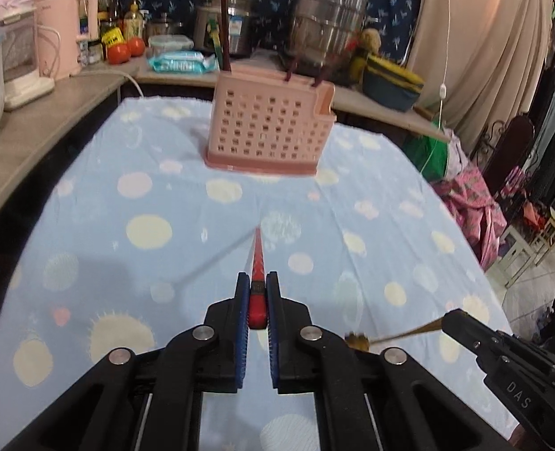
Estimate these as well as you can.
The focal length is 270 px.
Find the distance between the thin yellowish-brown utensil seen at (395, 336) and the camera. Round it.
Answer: around 10in
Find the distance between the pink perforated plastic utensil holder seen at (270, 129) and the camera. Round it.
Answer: around 14in
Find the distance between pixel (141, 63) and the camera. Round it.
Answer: around 27in
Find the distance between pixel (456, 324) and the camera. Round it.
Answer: around 6in
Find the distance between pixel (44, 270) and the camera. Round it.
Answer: around 8in
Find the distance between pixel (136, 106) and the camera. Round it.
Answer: around 19in
